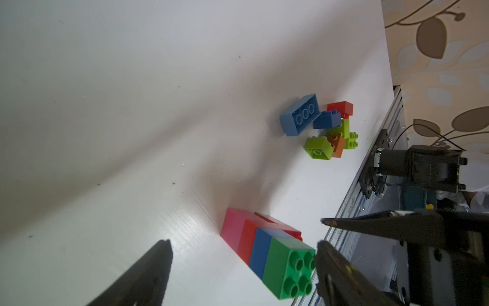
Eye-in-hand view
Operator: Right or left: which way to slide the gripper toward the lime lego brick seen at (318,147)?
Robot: right
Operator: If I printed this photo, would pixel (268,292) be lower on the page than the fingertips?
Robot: yes
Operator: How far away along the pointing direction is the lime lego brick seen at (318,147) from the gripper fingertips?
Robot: 6.7 inches
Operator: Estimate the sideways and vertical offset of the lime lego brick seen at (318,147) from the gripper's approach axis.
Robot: right 4.5 inches, down 0.9 inches
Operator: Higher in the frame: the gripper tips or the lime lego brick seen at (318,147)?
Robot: the lime lego brick seen at (318,147)
